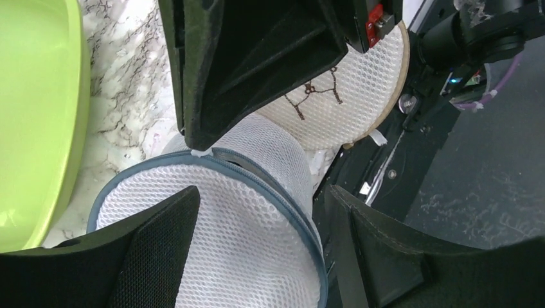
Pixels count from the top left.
Question: At what distance from the camera does pixel (448, 205) appear? No need to be exact.
Answer: 38 centimetres

Question: How far does the camera sit from pixel (290, 84)? No need to be exact.
Answer: 12 centimetres

Question: checking depth order, pixel (294, 206) or pixel (234, 132) nearer the camera?
Answer: Pixel (294, 206)

Question: Is distance camera to pixel (310, 163) smaller than 59 centimetres? Write 1 for yes and 0 for no.
Answer: 1

Question: From pixel (424, 21), how far is pixel (234, 132)? No need to be exact.
Answer: 35 centimetres

Question: Please tell me whether pixel (54, 120) or pixel (424, 21) is farther from the camera.
Answer: Pixel (424, 21)

Question: How much is the distance from pixel (54, 120) to pixel (290, 84)? No need to be exact.
Answer: 29 centimetres

